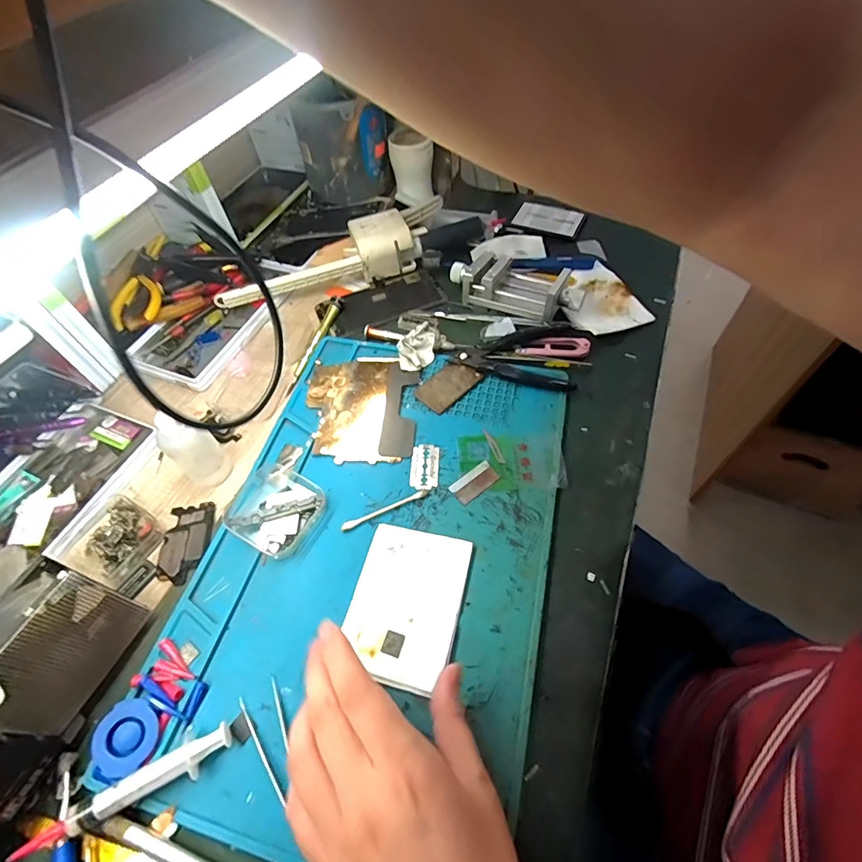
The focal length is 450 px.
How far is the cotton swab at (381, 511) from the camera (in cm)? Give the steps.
Edges: (341, 529), (428, 491)
Real span ≈ 7.4 cm
Span in the image = √((428 − 341)² + (529 − 491)²) = 95 px
Distance = focal length × real span ÷ span in the image = 450 × 7.4 ÷ 95 = 35.1 cm
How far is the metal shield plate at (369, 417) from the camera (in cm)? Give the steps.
Edges: (308, 383), (419, 382)
Real span ≈ 10.1 cm
Span in the image = √((419 − 308)² + (383 − 382)²) = 111 px
Distance = focal length × real span ÷ span in the image = 450 × 10.1 ÷ 111 = 40.9 cm
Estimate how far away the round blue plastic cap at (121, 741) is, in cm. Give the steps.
Edges: (155, 708), (91, 775)
Real span ≈ 5.5 cm
Span in the image = √((155 − 91)² + (775 − 708)²) = 93 px
Distance = focal length × real span ÷ span in the image = 450 × 5.5 ÷ 93 = 26.6 cm
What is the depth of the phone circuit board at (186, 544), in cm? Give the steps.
Edges: (200, 503), (175, 586)
Real span ≈ 6.7 cm
Span in the image = √((200 − 175)² + (586 − 503)²) = 87 px
Distance = focal length × real span ÷ span in the image = 450 × 6.7 ÷ 87 = 34.7 cm
